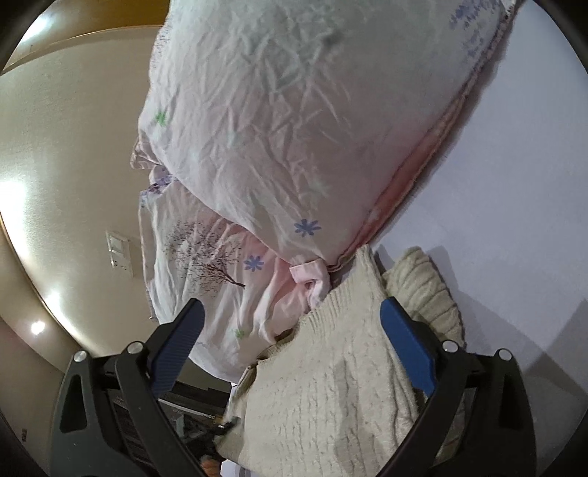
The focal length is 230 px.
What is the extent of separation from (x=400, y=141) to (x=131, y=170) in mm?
501

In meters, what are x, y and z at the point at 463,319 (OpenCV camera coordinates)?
(0.090, 0.042, 0.088)

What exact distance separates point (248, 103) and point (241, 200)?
0.104 meters

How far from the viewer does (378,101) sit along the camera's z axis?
128mm

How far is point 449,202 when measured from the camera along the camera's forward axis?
0.400 ft

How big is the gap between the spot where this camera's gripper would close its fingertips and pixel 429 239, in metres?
0.098

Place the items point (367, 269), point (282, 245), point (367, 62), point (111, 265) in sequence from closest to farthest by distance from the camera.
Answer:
point (367, 62)
point (367, 269)
point (282, 245)
point (111, 265)

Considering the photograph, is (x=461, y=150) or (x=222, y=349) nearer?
(x=461, y=150)

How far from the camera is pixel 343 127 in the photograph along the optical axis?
148mm

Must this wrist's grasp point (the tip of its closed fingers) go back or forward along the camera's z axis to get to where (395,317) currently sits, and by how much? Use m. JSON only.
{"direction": "back", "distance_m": 0.037}

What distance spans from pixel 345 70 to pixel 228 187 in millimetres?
159

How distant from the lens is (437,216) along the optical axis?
130mm

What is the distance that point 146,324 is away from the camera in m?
0.628

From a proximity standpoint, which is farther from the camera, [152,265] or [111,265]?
[111,265]

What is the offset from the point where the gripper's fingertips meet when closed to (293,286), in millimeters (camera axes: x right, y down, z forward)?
(-2, 25, 165)

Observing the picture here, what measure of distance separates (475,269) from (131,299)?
2.656ft

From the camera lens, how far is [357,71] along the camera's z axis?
0.115 metres

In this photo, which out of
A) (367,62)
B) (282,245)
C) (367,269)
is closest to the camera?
(367,62)

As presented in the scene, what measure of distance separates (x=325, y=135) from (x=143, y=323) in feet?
2.703

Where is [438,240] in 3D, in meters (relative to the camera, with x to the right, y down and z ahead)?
(0.094, 0.000, 0.124)

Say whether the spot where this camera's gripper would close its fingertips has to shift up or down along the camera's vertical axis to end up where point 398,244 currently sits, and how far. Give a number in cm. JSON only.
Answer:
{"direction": "up", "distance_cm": 3.3}

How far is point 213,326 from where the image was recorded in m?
0.370

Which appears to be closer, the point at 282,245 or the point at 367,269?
the point at 367,269

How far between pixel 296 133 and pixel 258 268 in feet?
0.645

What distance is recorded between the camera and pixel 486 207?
0.301 ft

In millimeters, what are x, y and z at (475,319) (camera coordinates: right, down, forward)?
(92, 40, 81)

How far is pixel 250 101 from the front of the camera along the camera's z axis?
0.146 meters
